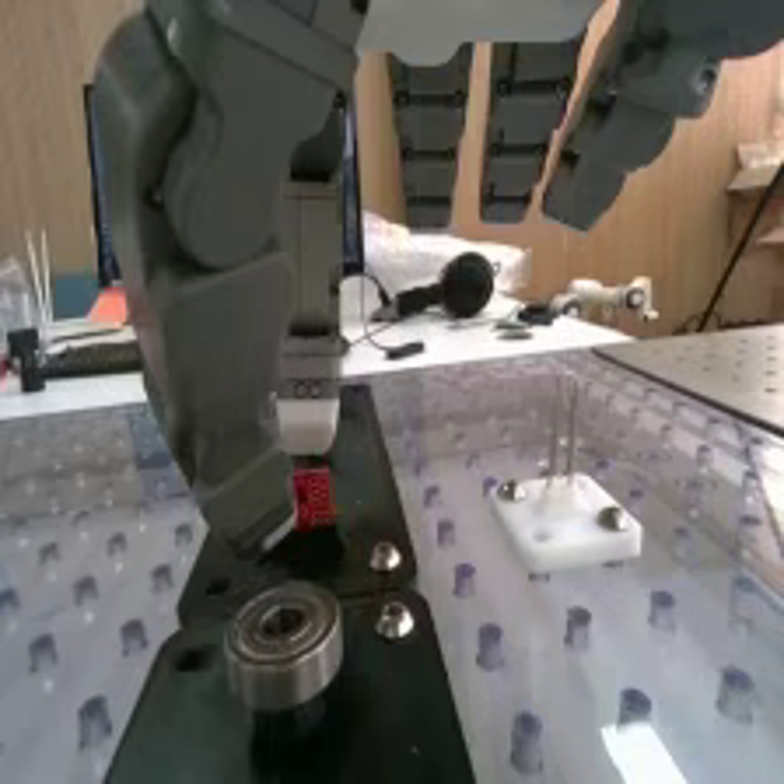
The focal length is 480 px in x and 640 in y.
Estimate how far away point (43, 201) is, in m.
2.420
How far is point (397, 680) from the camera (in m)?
0.104
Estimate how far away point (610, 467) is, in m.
0.203
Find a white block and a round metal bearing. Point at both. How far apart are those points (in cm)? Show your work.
White block: at (565, 523), depth ≈ 15.5 cm
Round metal bearing: at (285, 645), depth ≈ 9.1 cm
Gap in the image plane ≈ 7.6 cm
Depth gap = 15.5 - 9.1 = 6.4 cm
Distance = sqrt(gap in the image plane^2 + depth gap^2) = sqrt(7.6^2 + 6.4^2) = 9.9 cm
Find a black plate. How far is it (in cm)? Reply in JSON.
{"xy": [393, 701], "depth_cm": 9.9}
